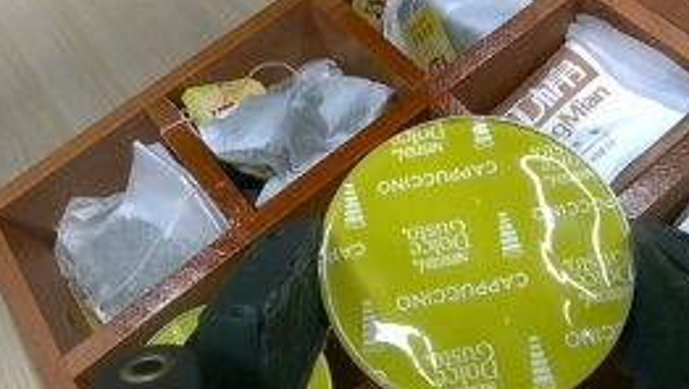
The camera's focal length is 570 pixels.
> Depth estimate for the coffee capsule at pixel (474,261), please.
8.3 centimetres
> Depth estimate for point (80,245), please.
19.2 centimetres
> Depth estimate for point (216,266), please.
15.8 centimetres
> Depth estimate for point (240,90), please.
19.8 centimetres
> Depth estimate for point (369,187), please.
9.0 centimetres
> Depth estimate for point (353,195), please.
9.0 centimetres
